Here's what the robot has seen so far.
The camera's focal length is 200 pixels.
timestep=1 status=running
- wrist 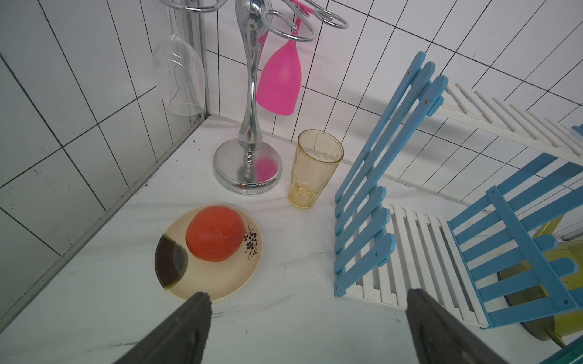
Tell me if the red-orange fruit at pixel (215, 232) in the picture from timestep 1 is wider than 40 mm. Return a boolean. True
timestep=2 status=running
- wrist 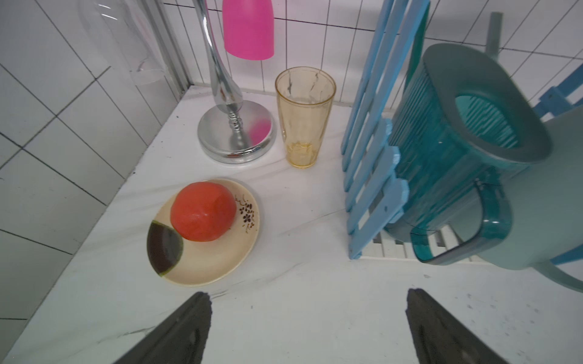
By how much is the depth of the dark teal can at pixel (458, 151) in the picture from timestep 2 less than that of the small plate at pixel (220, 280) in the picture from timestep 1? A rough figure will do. 139 mm
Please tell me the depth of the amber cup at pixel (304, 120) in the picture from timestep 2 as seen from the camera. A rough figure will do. 273 mm
